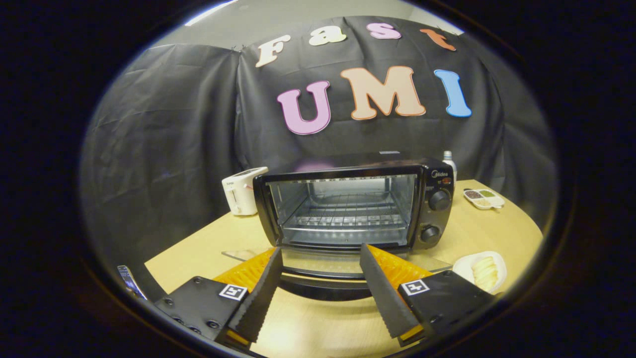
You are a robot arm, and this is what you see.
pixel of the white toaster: column 242, row 192
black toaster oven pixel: column 432, row 199
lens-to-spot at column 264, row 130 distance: 32.2 inches.
